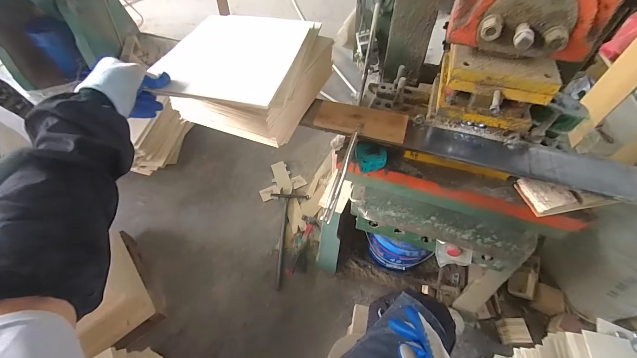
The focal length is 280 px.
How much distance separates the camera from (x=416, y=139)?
711 millimetres

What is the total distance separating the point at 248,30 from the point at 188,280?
3.780 ft

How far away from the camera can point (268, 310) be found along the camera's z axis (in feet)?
4.052

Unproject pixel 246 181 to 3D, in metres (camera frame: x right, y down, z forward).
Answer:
(-0.435, 0.013, 1.677)

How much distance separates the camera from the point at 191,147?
179.2 cm

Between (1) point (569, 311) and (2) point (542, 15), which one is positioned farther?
(1) point (569, 311)

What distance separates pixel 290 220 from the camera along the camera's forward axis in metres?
1.506

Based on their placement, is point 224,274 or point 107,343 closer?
point 107,343

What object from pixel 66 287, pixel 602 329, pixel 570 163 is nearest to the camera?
pixel 66 287

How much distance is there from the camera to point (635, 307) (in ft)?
3.576

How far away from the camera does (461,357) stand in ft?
3.761

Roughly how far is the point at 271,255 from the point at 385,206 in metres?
0.851

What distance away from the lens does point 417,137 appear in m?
0.711

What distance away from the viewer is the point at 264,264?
4.442 ft

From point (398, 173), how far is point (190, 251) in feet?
3.892

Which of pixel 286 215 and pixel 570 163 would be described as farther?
pixel 286 215

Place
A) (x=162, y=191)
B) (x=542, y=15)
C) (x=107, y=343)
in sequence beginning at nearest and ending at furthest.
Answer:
1. (x=542, y=15)
2. (x=107, y=343)
3. (x=162, y=191)

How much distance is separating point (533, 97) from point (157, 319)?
147.3 centimetres

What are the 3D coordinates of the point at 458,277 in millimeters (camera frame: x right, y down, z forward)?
(635, 448, 1271)

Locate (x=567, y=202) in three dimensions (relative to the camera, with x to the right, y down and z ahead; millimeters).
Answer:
(486, 47, 545)

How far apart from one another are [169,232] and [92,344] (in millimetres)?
657

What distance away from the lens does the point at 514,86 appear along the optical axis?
46.1cm

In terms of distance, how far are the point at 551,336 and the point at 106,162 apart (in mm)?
1117
